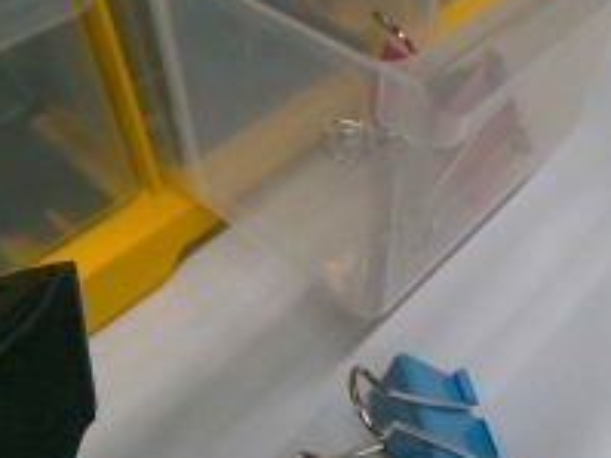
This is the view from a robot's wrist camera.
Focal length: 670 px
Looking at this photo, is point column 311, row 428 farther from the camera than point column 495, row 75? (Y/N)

Y.

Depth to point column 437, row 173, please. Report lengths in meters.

0.156

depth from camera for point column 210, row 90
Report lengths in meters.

0.167

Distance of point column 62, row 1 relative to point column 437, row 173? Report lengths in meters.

0.092

